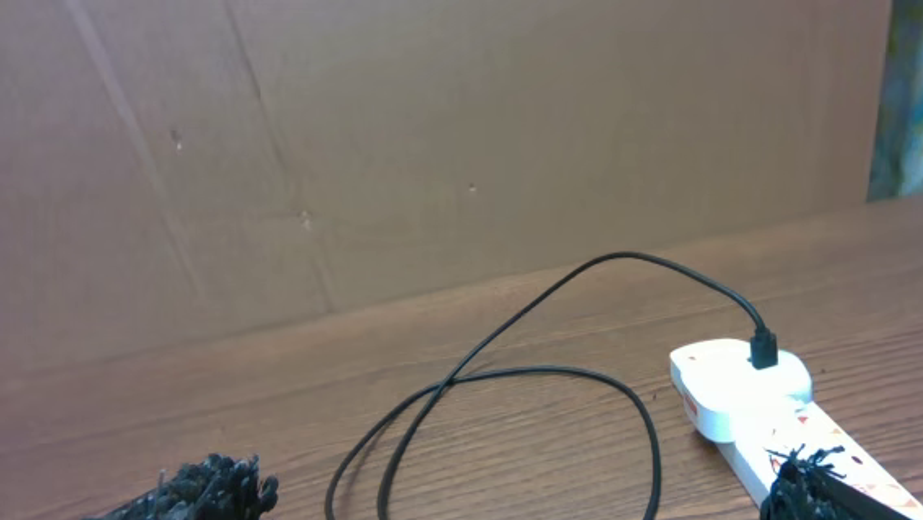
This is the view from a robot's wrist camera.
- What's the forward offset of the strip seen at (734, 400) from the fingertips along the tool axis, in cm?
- 17.3 centimeters
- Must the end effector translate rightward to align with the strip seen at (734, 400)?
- yes
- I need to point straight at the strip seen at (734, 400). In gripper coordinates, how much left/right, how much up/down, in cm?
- 12.2 centimeters to the right, 10.8 centimeters down
